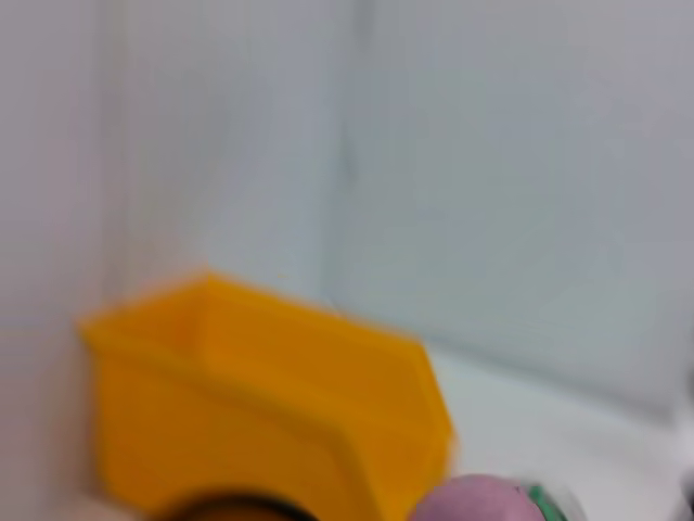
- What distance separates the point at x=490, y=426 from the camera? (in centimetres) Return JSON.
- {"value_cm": 53.3}
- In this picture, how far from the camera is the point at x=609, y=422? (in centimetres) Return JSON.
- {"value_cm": 56.6}
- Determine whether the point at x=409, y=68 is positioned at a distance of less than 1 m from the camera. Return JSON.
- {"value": true}
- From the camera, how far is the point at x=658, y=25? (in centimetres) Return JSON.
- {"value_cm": 49.4}
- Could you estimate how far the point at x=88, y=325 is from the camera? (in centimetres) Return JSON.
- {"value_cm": 38.9}
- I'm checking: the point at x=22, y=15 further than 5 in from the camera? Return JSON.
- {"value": true}
